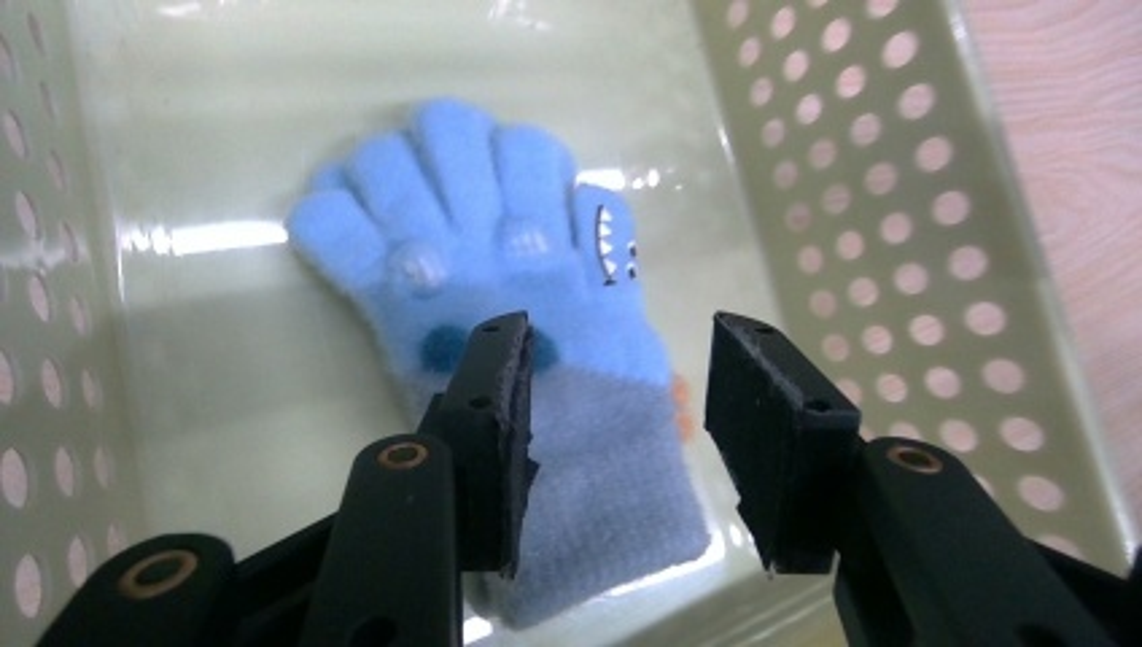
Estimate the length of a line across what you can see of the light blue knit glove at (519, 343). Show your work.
Real size ≈ 12.8 cm
Opposite edges: (411, 125), (636, 579)
Size in the image = √((636 − 411)² + (579 − 125)²) = 507 px
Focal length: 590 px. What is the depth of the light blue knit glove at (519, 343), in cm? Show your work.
Distance = focal length × real size / size in the image = 590 × 12.8 / 507 = 14.9 cm
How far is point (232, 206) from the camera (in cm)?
15.0
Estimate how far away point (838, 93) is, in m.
0.17
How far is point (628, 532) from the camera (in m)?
0.14
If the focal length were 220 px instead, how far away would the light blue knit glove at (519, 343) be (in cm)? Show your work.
Distance = focal length × real size / size in the image = 220 × 12.8 / 507 = 5.6 cm
